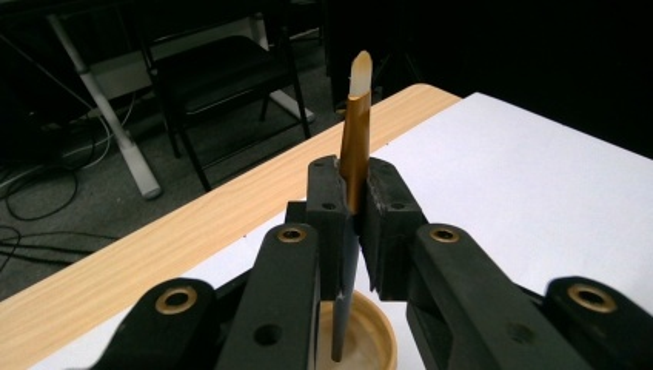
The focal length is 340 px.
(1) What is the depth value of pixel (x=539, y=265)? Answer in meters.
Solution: 0.288m
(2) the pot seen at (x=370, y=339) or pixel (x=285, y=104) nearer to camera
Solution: the pot seen at (x=370, y=339)
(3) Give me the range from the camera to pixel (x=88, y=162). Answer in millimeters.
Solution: 1476mm
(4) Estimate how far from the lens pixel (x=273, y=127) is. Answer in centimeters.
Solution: 155.0cm
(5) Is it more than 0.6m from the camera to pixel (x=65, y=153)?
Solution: yes
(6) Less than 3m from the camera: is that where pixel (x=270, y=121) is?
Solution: yes
